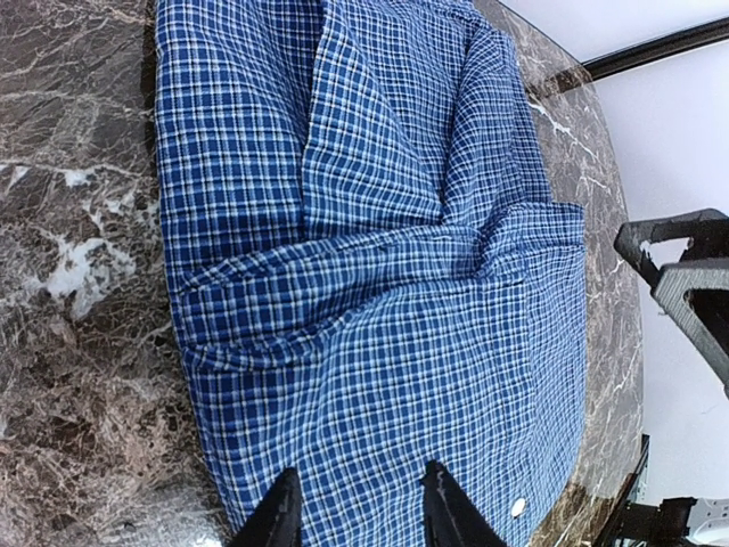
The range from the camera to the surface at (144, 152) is 5.1 in.
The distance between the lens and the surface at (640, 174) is 22.0 in.
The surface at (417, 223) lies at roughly 7.6 in from the camera.
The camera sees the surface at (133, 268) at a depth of 4.9 in.
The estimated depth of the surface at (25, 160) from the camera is 4.0 in.
